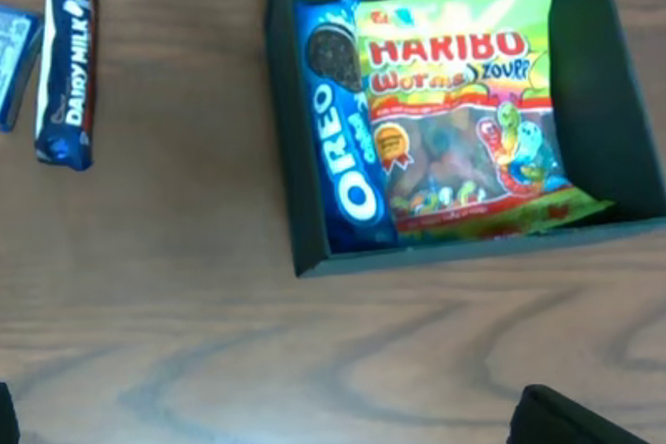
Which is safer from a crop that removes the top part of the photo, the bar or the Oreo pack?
the Oreo pack

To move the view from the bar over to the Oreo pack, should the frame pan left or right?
right

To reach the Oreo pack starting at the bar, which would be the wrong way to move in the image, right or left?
left

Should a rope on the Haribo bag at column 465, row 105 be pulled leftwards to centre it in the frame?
yes

